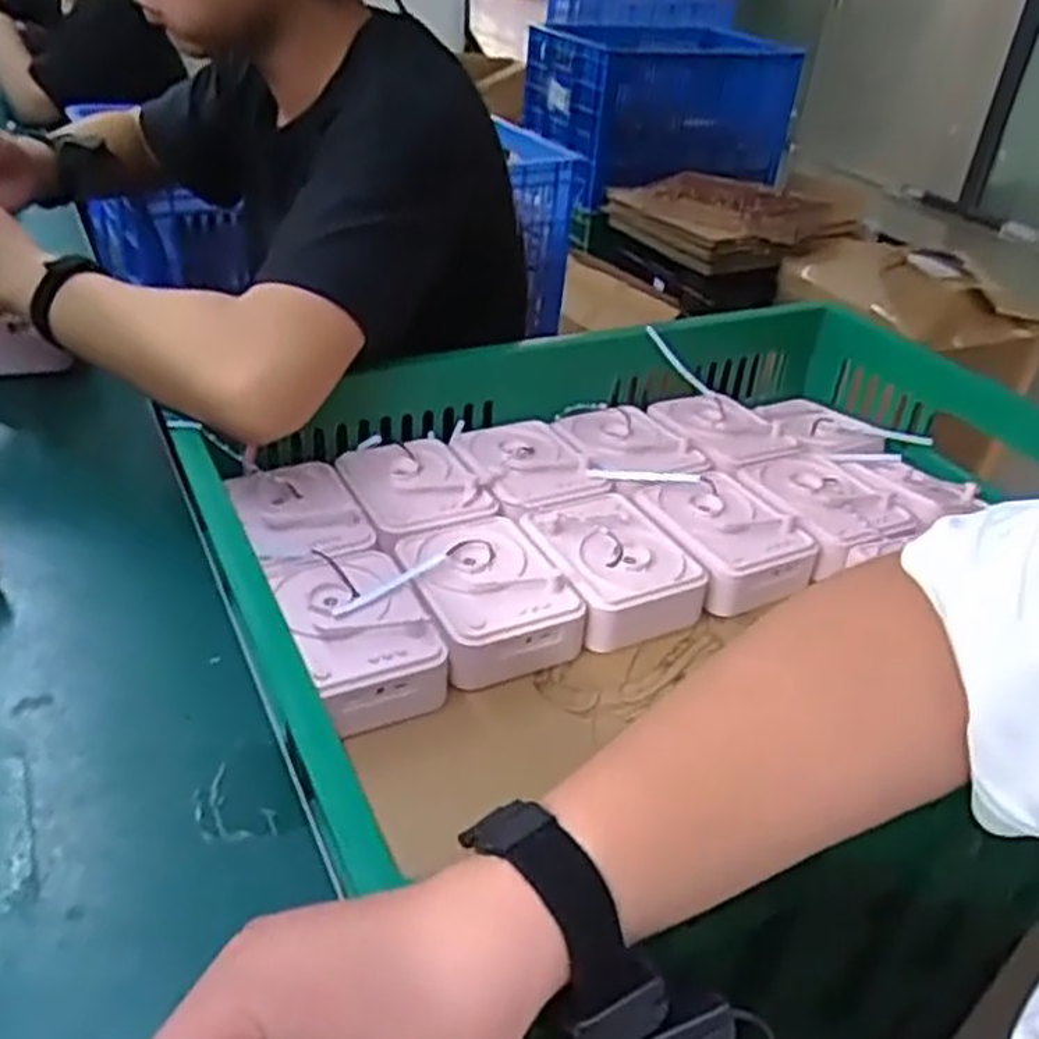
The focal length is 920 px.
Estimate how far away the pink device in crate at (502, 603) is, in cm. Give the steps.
Edge pixels: (465, 523), (530, 673)
Actual size ≈ 11.4 cm
Size in pixels = sqrt((530 - 465)^2 + (673 - 523)^2) = 163 px
Depth = focal length * actual size / size in pixels = 920 * 11.4 / 163 = 64.3 cm
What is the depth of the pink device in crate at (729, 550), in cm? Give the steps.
Edge pixels: (651, 485), (738, 615)
Actual size ≈ 12.2 cm
Size in pixels = sqrt((738 - 651)^2 + (615 - 485)^2) = 156 px
Depth = focal length * actual size / size in pixels = 920 * 12.2 / 156 = 71.9 cm
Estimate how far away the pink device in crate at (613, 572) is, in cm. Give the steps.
Edge pixels: (583, 499), (658, 636)
Actual size ≈ 11.4 cm
Size in pixels = sqrt((658 - 583)^2 + (636 - 499)^2) = 156 px
Depth = focal length * actual size / size in pixels = 920 * 11.4 / 156 = 67.2 cm
